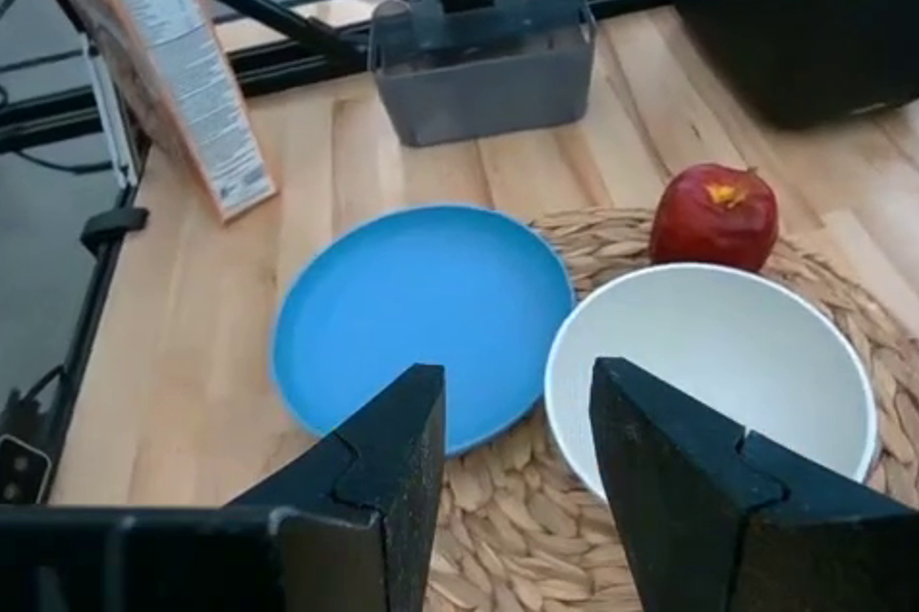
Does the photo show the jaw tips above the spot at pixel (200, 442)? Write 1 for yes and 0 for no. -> 1
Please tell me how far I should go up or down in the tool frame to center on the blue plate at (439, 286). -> 0.113 m down
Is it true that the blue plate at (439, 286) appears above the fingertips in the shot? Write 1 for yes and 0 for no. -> 1
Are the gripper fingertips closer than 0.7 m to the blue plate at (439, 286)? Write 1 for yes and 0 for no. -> 1
